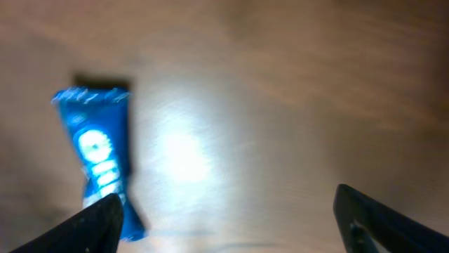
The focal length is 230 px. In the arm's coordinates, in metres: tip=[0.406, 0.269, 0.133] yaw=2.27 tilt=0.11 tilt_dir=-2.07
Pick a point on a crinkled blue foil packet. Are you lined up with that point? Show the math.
Crinkled blue foil packet: pixel (92, 108)
Where the gripper would land: (229, 116)
Gap right in the image ≈ -0.122 m
Gap up in the image ≈ 0.013 m
Image right, in the arm's axes = (cos(yaw), sin(yaw)) = (cos(2.27), sin(2.27)) = (-0.644, 0.765)
Image up, in the arm's axes = (-sin(yaw), cos(yaw)) = (-0.765, -0.644)
Move = gap right × image right + gap up × image up = -0.122 × (-0.644, 0.765) + 0.013 × (-0.765, -0.644) = (0.069, -0.102) m
Goal = tip + move = (0.406, 0.269) + (0.069, -0.102) = (0.475, 0.167) m
Length of the move = √(0.069² + (-0.102)²) = 0.123 m
Lined up (within 0.02 m)? 0.123 ≥ 0.02, so no
